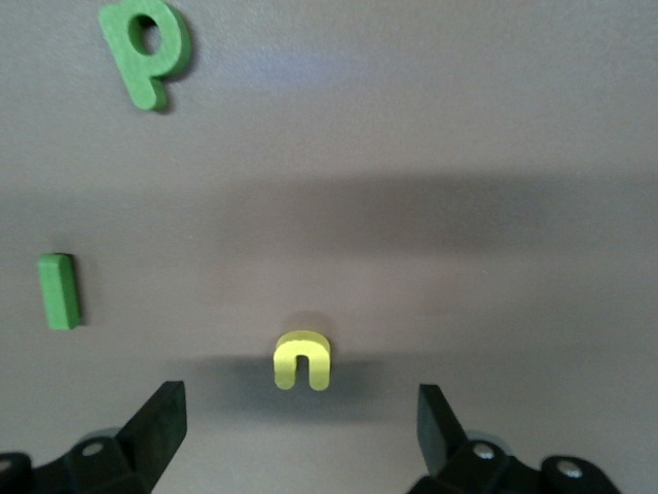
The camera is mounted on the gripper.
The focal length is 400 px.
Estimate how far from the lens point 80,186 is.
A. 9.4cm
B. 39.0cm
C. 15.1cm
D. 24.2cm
C. 15.1cm
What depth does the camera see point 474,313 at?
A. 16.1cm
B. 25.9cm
A. 16.1cm
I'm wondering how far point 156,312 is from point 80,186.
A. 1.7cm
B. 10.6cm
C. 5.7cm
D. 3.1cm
C. 5.7cm
